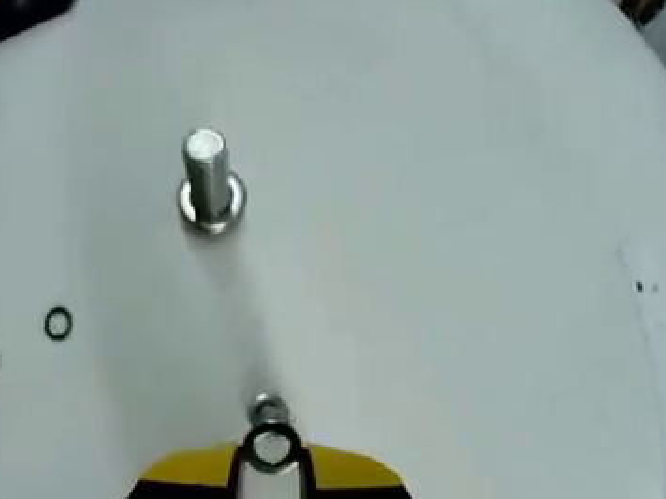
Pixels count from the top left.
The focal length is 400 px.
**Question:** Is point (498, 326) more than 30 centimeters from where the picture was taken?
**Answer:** No

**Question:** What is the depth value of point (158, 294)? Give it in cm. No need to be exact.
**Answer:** Approx. 19 centimeters

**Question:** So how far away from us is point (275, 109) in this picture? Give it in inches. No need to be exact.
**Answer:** Approx. 10 inches

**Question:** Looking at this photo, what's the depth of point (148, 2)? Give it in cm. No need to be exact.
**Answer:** Approx. 26 centimeters

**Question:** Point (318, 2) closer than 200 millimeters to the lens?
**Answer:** No

